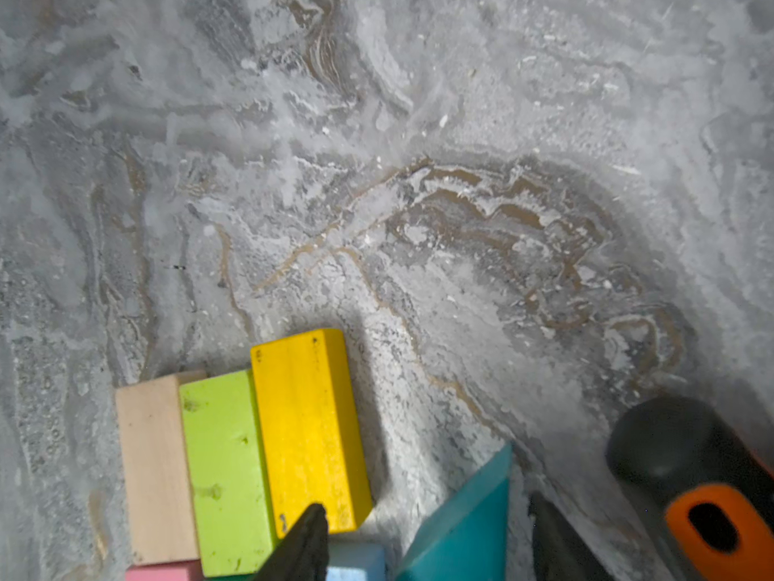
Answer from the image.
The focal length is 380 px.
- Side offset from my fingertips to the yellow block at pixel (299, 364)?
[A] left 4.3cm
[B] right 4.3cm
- A
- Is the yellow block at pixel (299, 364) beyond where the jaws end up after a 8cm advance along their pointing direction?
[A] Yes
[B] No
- B
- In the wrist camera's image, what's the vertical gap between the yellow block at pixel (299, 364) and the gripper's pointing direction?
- up 1.9cm
